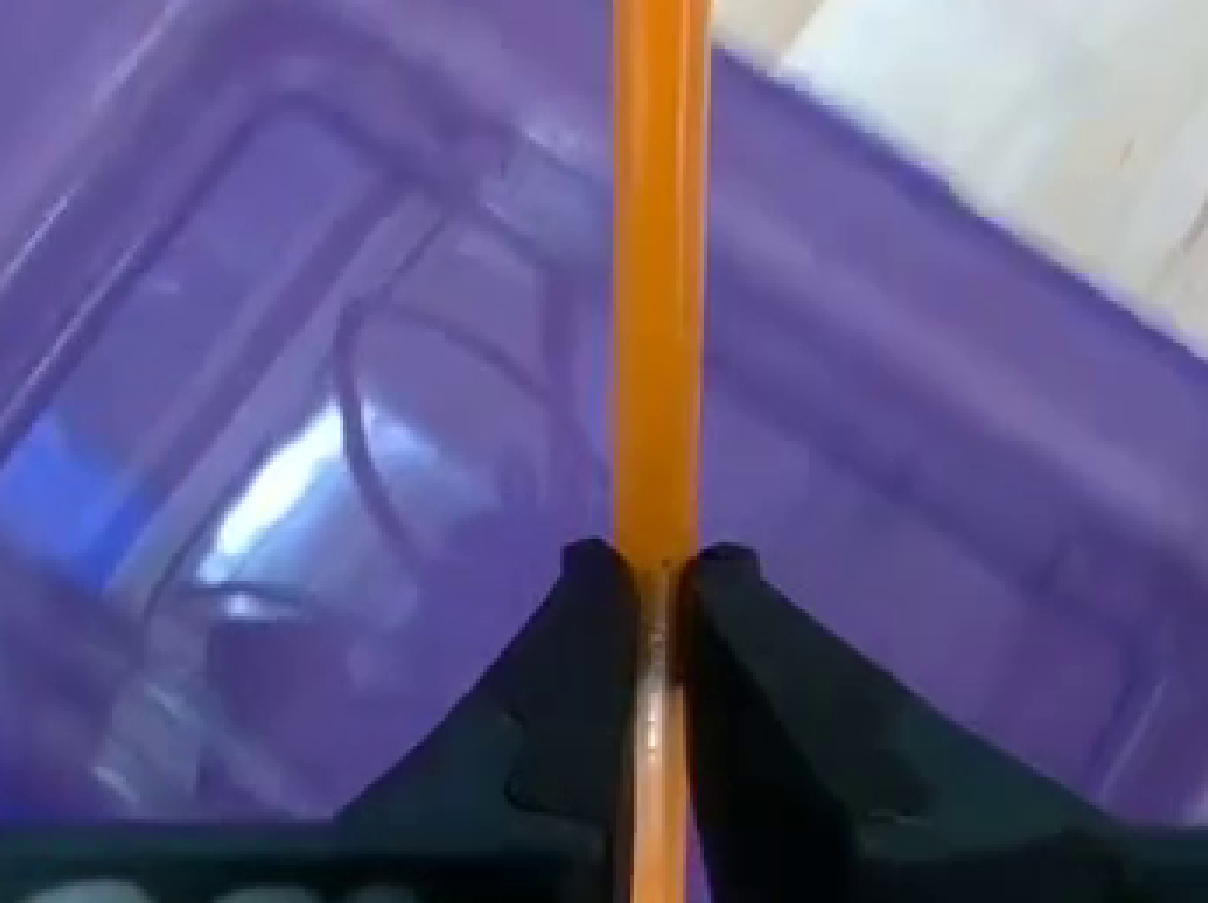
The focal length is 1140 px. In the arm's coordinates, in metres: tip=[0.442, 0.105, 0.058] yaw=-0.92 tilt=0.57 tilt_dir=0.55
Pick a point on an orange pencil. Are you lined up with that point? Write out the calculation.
Orange pencil: pixel (670, 229)
Where the gripper would land: (608, 626)
Gap right in the picture ≈ -0.003 m
Gap up in the picture ≈ 0.030 m
Picture right, in the arm's axes = (cos(yaw), sin(yaw)) = (cos(-0.92), sin(-0.92)) = (0.606, -0.796)
Picture up, in the arm's axes = (-sin(yaw), cos(yaw)) = (0.796, 0.606)
Move = gap right × picture right + gap up × picture up = -0.003 × (0.606, -0.796) + 0.030 × (0.796, 0.606) = (0.022, 0.021) m
Goal = tip + move = (0.442, 0.105) + (0.022, 0.021) = (0.464, 0.126) m
Distance to move = √(0.022² + 0.021²) = 0.030 m
Lined up (within 0.02 m)? 0.030 ≥ 0.02, so no
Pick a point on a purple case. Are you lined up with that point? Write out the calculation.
Purple case: pixel (78, 498)
Where the gripper would land: (608, 626)
Gap right in the picture ≈ -0.078 m
Gap up in the picture ≈ 0.019 m
Picture right, in the arm's axes = (cos(yaw), sin(yaw)) = (cos(-0.92), sin(-0.92)) = (0.606, -0.796)
Picture up, in the arm's axes = (-sin(yaw), cos(yaw)) = (0.796, 0.606)
Move = gap right × picture right + gap up × picture up = -0.078 × (0.606, -0.796) + 0.019 × (0.796, 0.606) = (-0.032, 0.074) m
Goal = tip + move = (0.442, 0.105) + (-0.032, 0.074) = (0.410, 0.179) m
Distance to move = √((-0.032)² + 0.074²) = 0.081 m
Lined up (within 0.02 m)? 0.081 ≥ 0.02, so no
